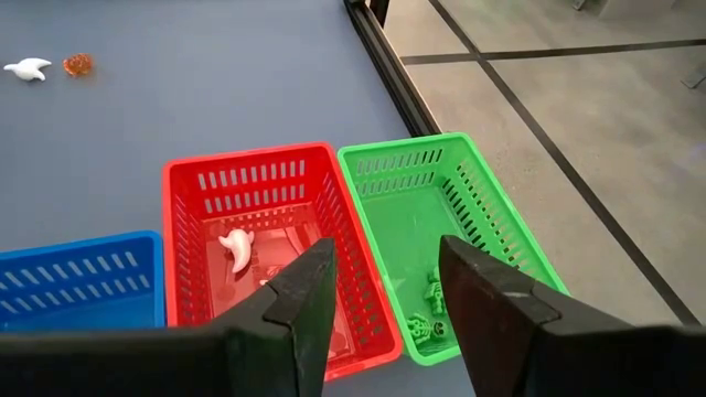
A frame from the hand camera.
the red basket located at (270, 192) depth along approach from fingertips: 163 mm
fingertip-to-white ghost located at (236, 242) lateral offset: 91 mm to the left
TCP lateral offset to the green basket located at (427, 193): 57 mm to the right
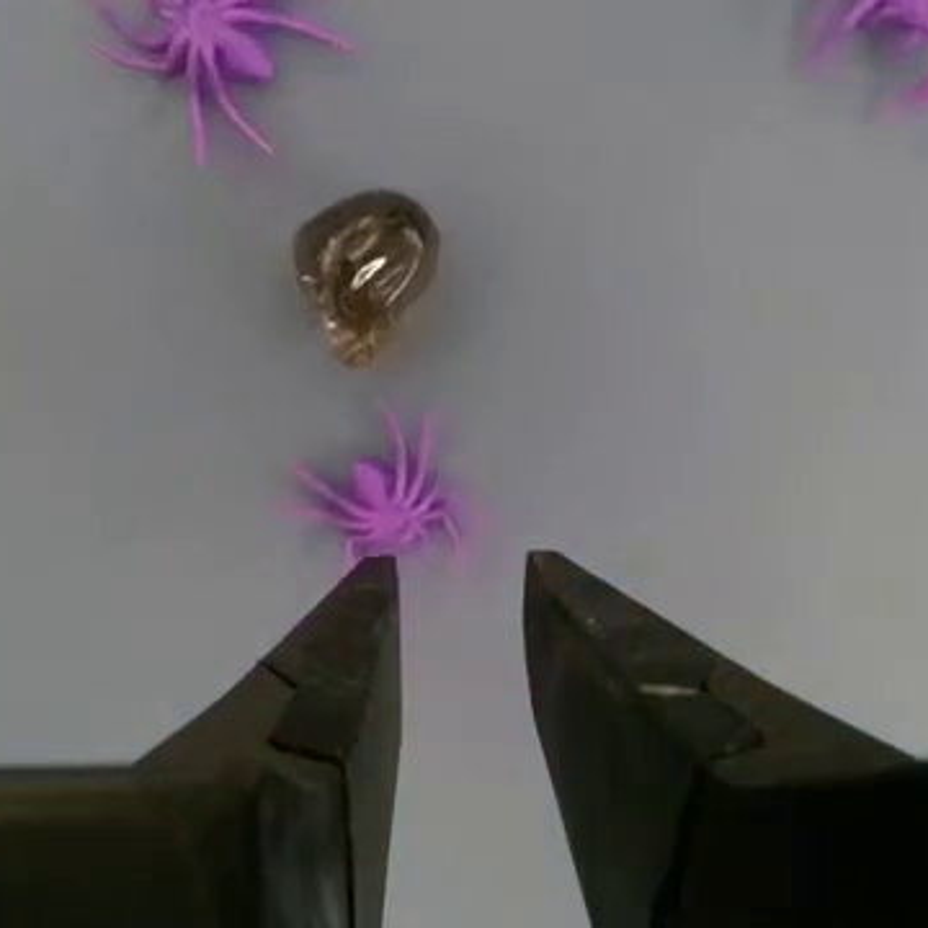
the purple spider located at (393, 506) depth along approach from fingertips: 29 mm
fingertip-to-purple spider located at (393, 506) lateral offset: 7 mm to the left
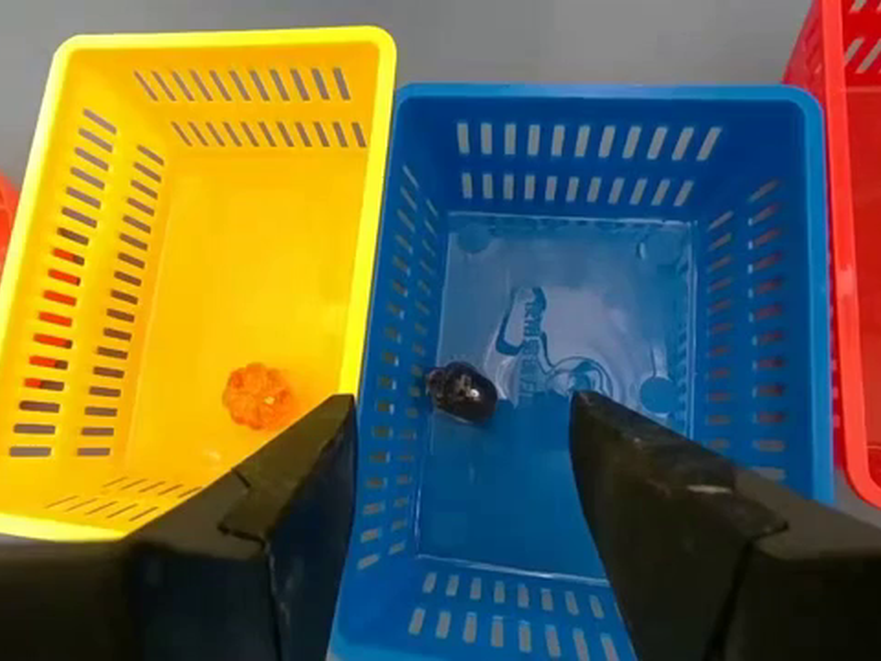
the blue basket located at (604, 230) depth along approach from fingertips: 112 mm
fingertip-to-yellow basket located at (189, 267) lateral offset: 94 mm to the left
